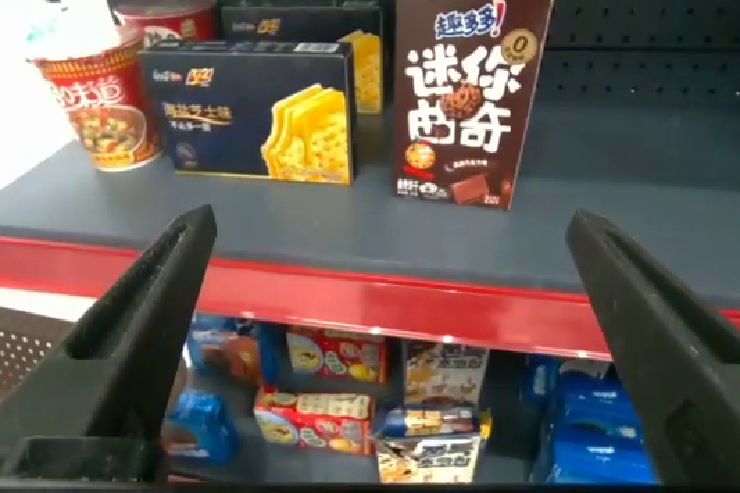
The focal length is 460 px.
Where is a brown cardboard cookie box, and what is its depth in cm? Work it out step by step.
Position in the image: (468, 89)
Edge pixels: (396, 96), (532, 101)
Size in the image = √((532 − 396)² + (101 − 96)²) = 136 px
Actual size ≈ 8.5 cm
Distance from the camera = focal length × actual size / size in the image = 460 × 8.5 / 136 = 28.8 cm
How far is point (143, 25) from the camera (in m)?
0.413
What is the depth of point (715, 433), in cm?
7.3
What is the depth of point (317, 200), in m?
0.350
